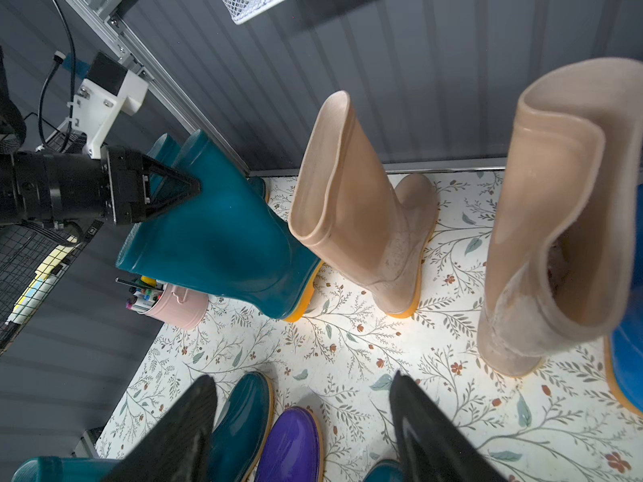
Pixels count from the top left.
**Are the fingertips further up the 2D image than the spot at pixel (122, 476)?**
yes

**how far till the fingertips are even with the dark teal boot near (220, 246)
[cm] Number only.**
25.2

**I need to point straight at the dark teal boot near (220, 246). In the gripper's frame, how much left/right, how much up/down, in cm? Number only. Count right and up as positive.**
[-11.6, -8.3]

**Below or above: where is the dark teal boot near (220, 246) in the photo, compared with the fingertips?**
above

